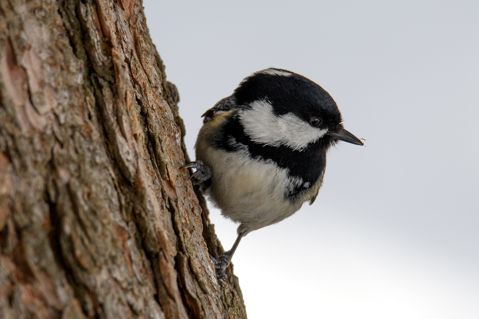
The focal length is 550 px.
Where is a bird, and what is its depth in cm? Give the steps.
Location: (265, 150)
Endpoints: (210, 258), (308, 79)
Size in pixels = √((308 − 210)² + (258 − 79)²) = 204 px
Physical size ≈ 5.4 cm
Distance = focal length × physical size / size in pixels = 550 × 5.4 / 204 = 14.6 cm
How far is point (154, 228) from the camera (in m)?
0.104
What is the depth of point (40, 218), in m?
0.090
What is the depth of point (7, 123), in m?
0.091
